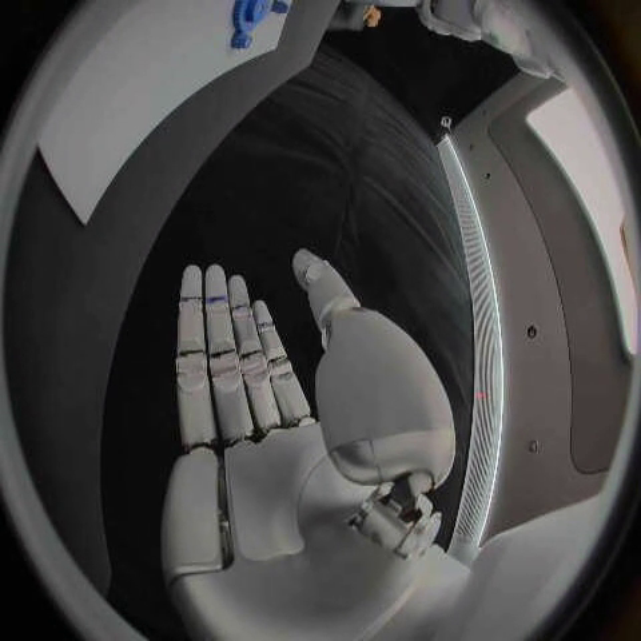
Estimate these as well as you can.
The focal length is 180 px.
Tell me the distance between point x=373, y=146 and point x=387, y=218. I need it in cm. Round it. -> It's about 56 cm.
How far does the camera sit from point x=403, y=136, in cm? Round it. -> Depth: 138 cm.
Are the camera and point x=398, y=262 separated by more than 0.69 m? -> Yes
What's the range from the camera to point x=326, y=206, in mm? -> About 732 mm.
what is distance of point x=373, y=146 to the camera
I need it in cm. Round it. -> 103 cm, roughly.
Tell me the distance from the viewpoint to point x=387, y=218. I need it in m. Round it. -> That's 0.92 m.
